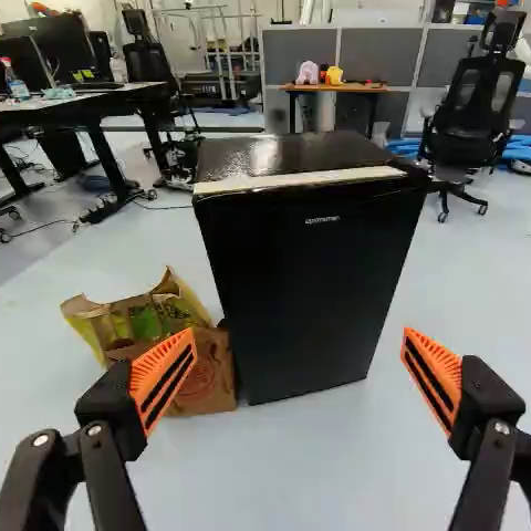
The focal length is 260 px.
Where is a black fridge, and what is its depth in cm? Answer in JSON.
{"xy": [309, 216], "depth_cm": 49.7}
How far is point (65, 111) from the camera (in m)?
1.417
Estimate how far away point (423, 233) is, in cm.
178.4
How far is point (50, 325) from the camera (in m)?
1.228
